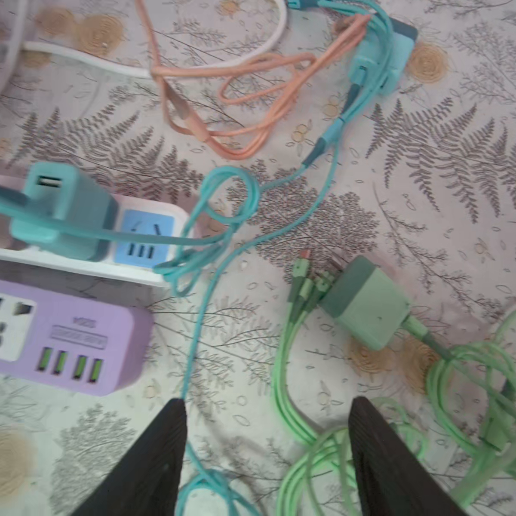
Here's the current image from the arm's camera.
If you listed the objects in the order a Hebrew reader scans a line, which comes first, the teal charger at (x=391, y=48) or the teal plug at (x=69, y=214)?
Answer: the teal charger
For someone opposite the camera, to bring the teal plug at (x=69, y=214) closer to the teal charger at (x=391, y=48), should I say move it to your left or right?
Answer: left
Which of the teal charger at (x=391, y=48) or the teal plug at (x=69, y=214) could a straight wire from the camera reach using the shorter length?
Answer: the teal plug
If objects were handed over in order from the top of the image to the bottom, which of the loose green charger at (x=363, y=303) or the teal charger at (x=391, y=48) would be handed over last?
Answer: the loose green charger
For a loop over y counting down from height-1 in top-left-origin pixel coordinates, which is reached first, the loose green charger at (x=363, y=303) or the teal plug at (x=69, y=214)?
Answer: the loose green charger
